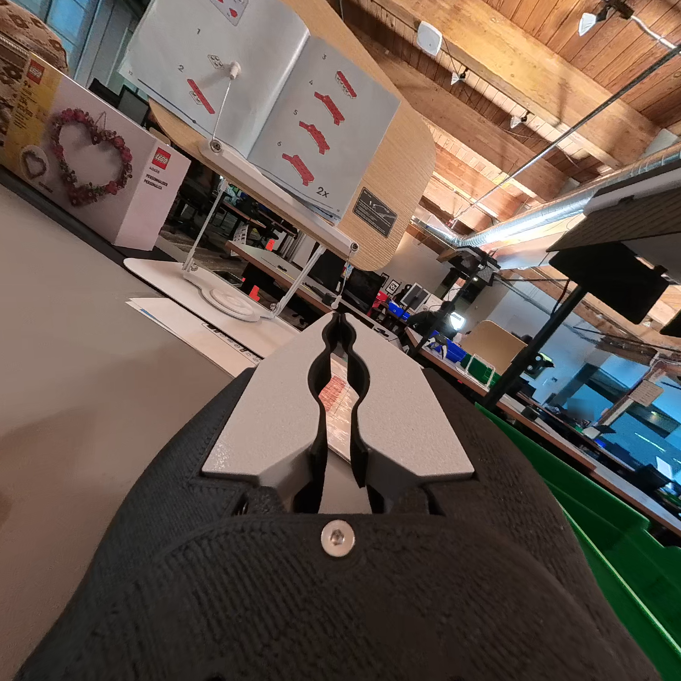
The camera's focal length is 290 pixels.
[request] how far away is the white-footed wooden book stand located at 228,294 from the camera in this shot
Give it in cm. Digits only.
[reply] 41.3
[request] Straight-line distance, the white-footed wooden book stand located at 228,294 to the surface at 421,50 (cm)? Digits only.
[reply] 470.9
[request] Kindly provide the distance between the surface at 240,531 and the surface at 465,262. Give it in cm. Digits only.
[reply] 168.3
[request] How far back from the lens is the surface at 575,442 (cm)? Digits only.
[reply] 472.3
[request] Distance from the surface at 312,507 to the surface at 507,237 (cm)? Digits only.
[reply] 541.2
